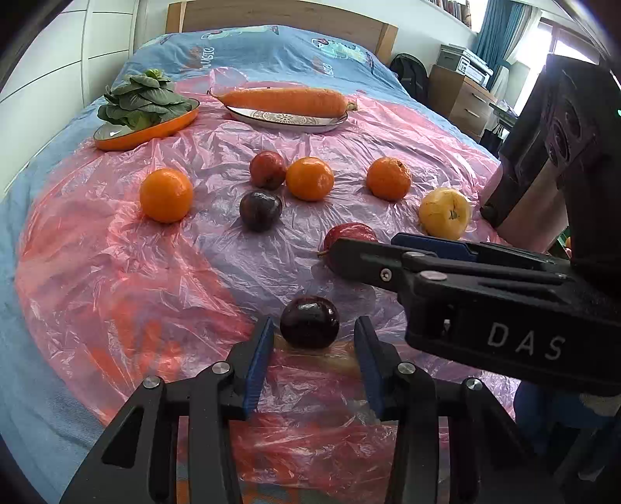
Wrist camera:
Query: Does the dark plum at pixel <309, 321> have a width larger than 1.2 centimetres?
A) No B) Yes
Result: B
